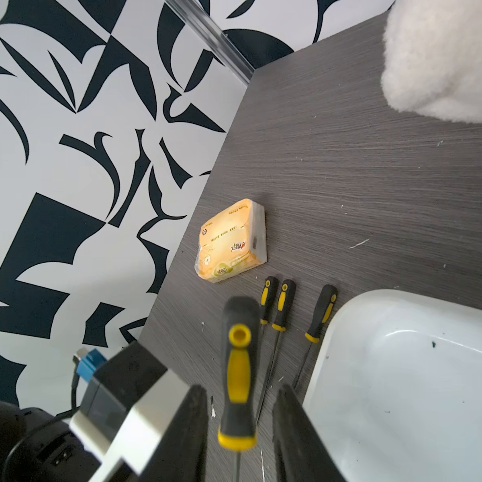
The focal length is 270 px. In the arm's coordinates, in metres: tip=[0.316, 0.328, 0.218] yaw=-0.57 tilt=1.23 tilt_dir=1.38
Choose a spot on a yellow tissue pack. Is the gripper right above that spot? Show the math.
Yellow tissue pack: at (233, 235)
Spot straight below the gripper: (246, 396)
Error right in the image ~ -0.187 m
Error up in the image ~ 0.239 m
Image right, in the arm's axes = (cos(yaw), sin(yaw)) = (cos(-0.57), sin(-0.57)) = (0.842, -0.540)
Image up, in the arm's axes = (-sin(yaw), cos(yaw)) = (0.540, 0.842)
Move = error right * image right + error up * image up = -0.187 * (0.842, -0.540) + 0.239 * (0.540, 0.842) = (-0.028, 0.302) m
Goal = tip + move = (0.316, 0.328) + (-0.028, 0.302) = (0.288, 0.630) m
Length of the move = sqrt((-0.028)**2 + 0.302**2) = 0.303 m
Lined up (within 0.02 m)? 0.303 >= 0.02, so no
